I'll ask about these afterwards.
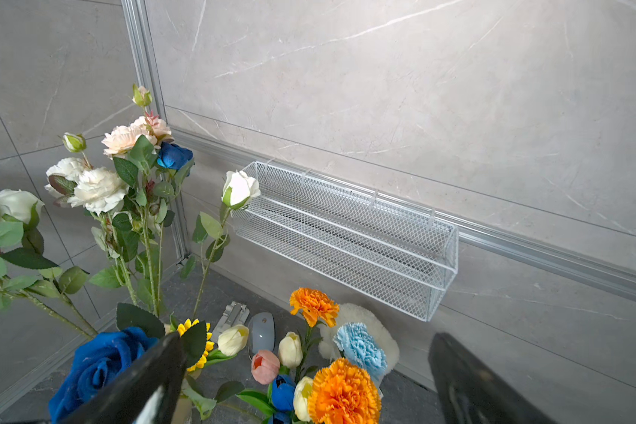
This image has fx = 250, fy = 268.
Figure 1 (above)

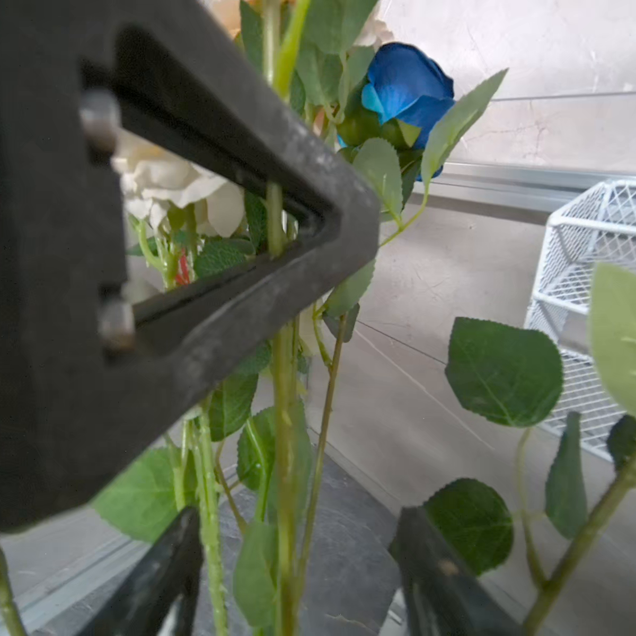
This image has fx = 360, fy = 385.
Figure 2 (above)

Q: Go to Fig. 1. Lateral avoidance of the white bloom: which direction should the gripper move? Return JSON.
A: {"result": "right"}
